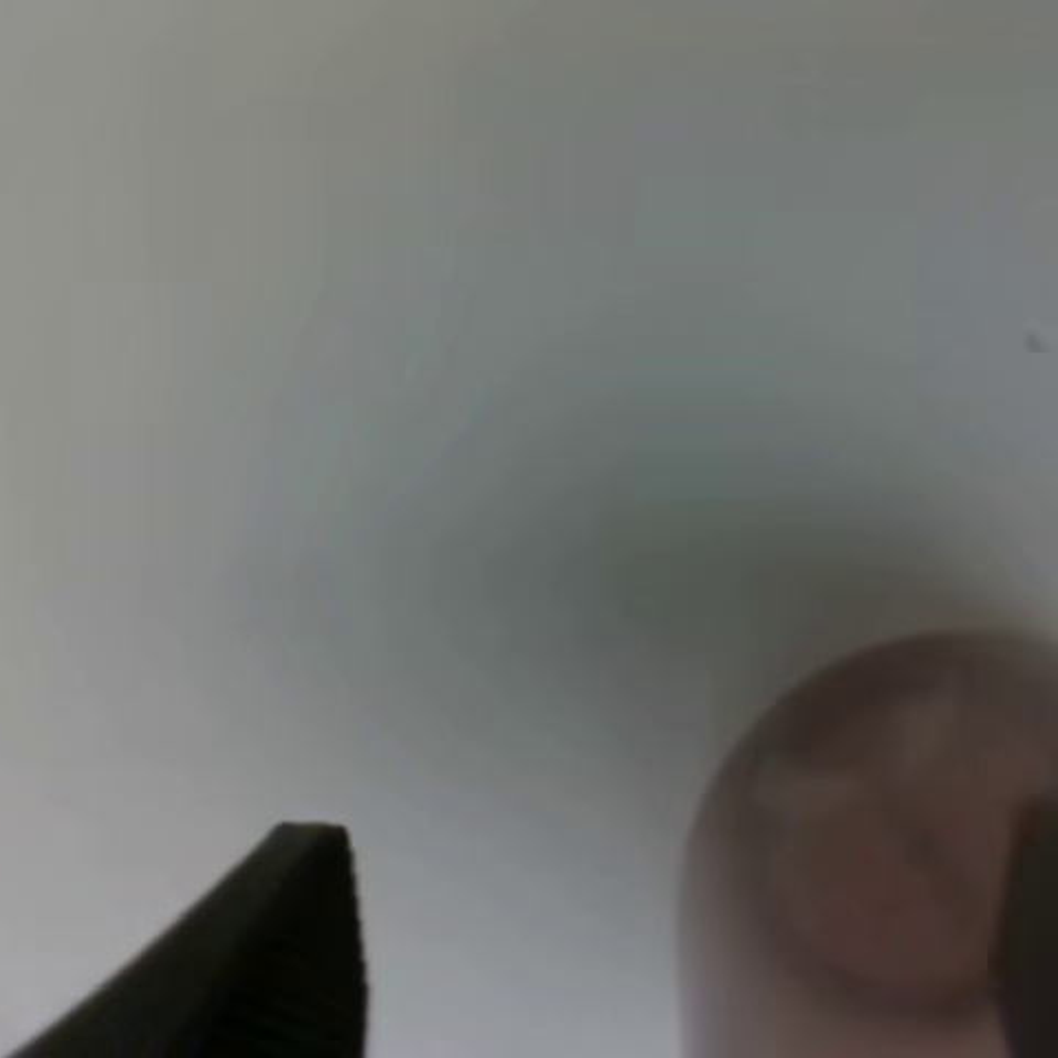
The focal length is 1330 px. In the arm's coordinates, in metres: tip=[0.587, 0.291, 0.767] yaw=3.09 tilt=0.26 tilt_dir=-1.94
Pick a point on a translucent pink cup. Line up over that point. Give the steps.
Translucent pink cup: pixel (900, 838)
Spot straight below the gripper: (648, 742)
Offset right in the picture ≈ 0.031 m
Offset up in the picture ≈ -0.012 m
Picture right, in the arm's axes = (cos(yaw), sin(yaw)) = (cos(3.09), sin(3.09)) = (-0.999, 0.052)
Picture up, in the arm's axes = (-sin(yaw), cos(yaw)) = (-0.052, -0.999)
Move = offset right · picture right + offset up · picture up = 0.031 · (-0.999, 0.052) + (-0.012) · (-0.052, -0.999) = (-0.030, 0.014) m
Target = tip + move = (0.587, 0.291) + (-0.030, 0.014) = (0.557, 0.305) m
Distance to move = √((-0.030)² + 0.014²) = 0.033 m
Already lined up (within 0.02 m)? 0.033 ≥ 0.02, so no
